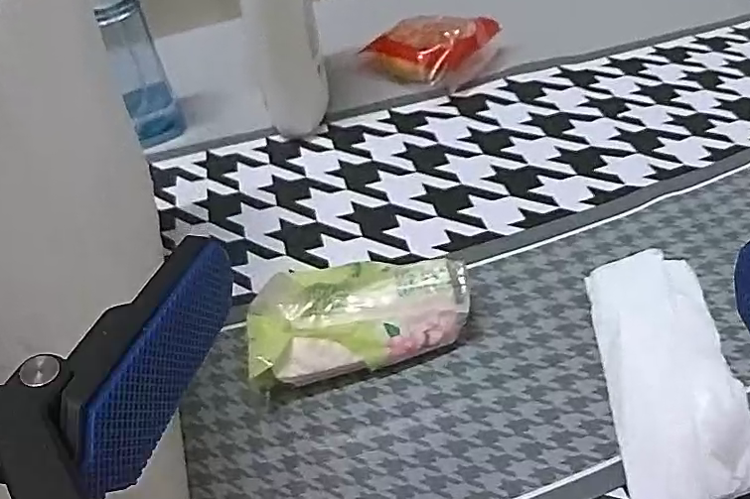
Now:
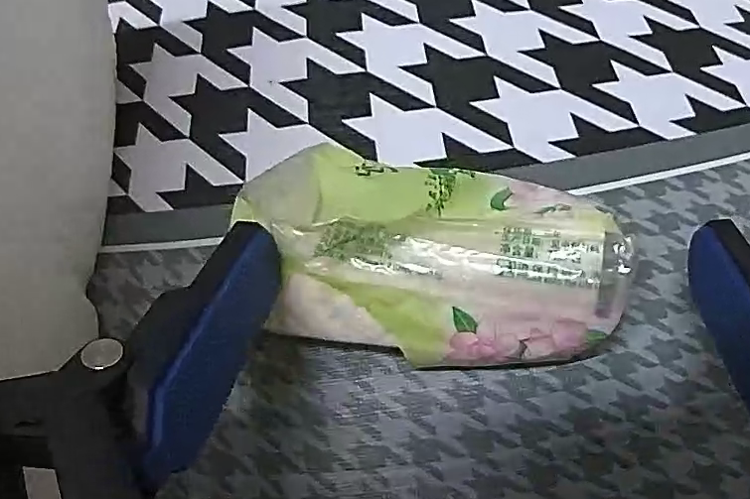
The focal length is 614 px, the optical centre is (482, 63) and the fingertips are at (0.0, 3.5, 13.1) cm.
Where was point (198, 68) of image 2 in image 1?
[209, 231]
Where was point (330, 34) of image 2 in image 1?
[291, 202]
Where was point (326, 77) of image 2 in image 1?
[292, 228]
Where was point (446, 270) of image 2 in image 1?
[369, 307]
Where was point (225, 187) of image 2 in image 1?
[241, 295]
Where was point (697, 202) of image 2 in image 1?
[526, 268]
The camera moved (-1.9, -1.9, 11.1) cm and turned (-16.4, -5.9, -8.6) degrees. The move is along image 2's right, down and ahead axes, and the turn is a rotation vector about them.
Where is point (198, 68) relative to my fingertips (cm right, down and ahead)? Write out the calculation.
Same point in image 1: (209, 231)
Lens distortion: too large to triangulate
Depth by eye ≈ 17.8 cm
Right of the camera ≈ -8.9 cm
Down from the camera ≈ 0.2 cm
From the fingertips = (right, down, depth) − fingertips = (-8.9, 0.2, 17.8) − (0.0, 3.5, 13.1) = (-8.9, -3.3, 4.7) cm
Between the fingers? no
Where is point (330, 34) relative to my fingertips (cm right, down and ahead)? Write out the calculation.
Same point in image 1: (291, 202)
Lens distortion: too large to triangulate
Depth by eye ≈ 18.9 cm
Right of the camera = (x − centre x) × depth / focal length = (330 − 482) × 18.9 / 614 = -4.7 cm
Down from the camera = (y − centre y) × depth / focal length = (34 − 63) × 18.9 / 614 = -0.9 cm
From the fingertips = (right, down, depth) − fingertips = (-4.7, -0.9, 18.9) − (0.0, 3.5, 13.1) = (-4.7, -4.4, 5.8) cm
Between the fingers? no
